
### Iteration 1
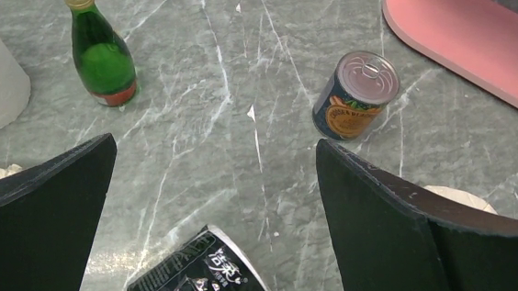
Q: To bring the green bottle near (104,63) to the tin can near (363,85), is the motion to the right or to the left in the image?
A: right
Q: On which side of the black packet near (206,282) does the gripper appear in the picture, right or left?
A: right

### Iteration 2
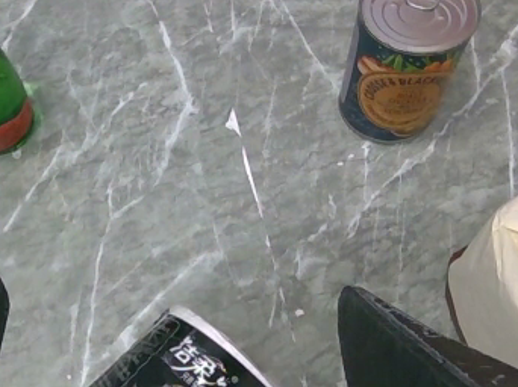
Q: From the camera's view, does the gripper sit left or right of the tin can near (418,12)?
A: left
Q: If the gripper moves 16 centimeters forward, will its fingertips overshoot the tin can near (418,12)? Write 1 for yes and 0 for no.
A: 0
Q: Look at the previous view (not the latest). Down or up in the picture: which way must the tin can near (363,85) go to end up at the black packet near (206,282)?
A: down
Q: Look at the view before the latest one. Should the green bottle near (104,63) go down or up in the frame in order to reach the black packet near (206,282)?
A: down
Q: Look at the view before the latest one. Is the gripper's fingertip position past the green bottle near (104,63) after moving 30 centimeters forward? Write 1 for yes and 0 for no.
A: 1
